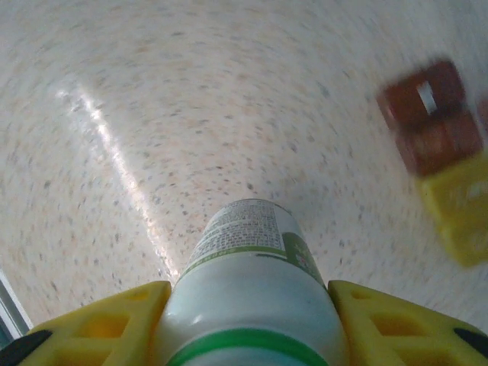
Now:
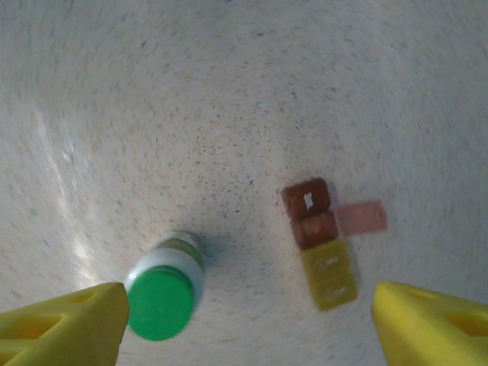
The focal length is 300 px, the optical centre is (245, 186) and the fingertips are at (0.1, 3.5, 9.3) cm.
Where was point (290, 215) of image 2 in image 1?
[396, 128]
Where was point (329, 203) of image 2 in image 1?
[461, 96]
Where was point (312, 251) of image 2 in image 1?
[438, 180]
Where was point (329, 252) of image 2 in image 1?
[468, 178]
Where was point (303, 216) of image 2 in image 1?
[418, 126]
